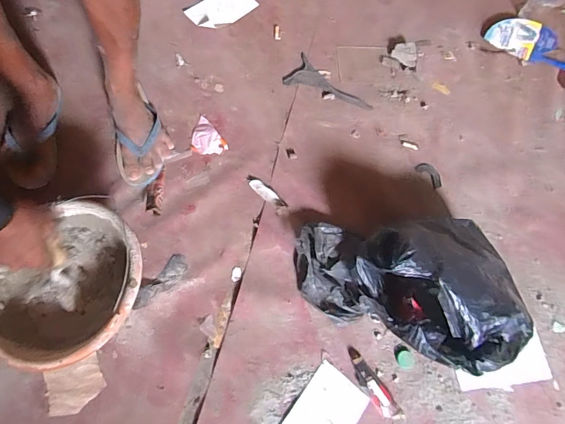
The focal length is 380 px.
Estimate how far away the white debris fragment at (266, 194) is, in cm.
83.5
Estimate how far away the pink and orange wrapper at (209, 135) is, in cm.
87.7
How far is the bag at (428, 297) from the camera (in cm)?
68.6
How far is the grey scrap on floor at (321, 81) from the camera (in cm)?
92.7
